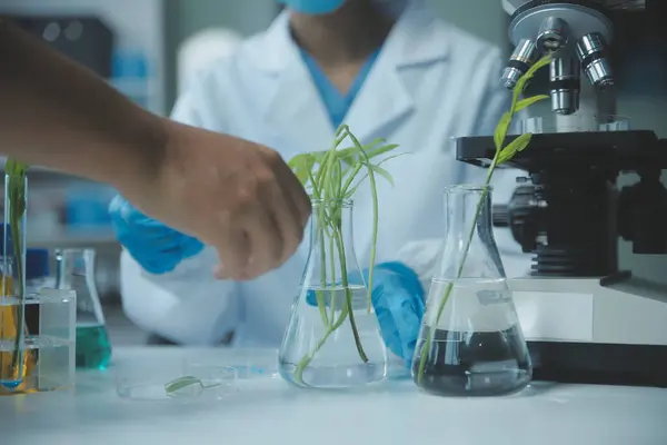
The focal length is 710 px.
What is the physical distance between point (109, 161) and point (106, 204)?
181 centimetres

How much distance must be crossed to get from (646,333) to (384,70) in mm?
822

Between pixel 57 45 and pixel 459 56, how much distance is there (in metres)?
1.30

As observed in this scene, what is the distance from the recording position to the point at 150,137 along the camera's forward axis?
54cm

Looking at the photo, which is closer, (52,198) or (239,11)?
(239,11)

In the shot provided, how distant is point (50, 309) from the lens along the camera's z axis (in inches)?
28.8

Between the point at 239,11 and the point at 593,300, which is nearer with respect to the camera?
the point at 593,300

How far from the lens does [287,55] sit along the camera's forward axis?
139 centimetres

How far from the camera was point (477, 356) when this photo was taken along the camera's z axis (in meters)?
0.62

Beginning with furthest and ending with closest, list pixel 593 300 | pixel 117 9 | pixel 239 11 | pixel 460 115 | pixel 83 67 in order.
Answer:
pixel 117 9, pixel 239 11, pixel 460 115, pixel 593 300, pixel 83 67

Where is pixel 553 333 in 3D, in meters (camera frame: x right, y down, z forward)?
(0.21, 0.11, 0.69)

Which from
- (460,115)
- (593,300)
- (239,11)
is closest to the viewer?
(593,300)

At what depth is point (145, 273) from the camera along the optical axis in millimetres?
1177

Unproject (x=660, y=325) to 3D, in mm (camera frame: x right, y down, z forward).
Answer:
(303, 95, 662)

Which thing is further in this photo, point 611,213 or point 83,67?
point 611,213

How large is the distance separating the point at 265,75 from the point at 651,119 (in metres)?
0.71

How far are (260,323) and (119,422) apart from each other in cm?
73

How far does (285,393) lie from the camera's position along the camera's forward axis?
0.68 m

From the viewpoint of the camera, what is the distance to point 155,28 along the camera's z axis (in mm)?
2117

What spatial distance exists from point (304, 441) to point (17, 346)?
33 cm

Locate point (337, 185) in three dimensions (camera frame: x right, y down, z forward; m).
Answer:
(0.00, -0.04, 0.71)

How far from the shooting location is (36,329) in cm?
73

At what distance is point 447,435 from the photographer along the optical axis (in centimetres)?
52
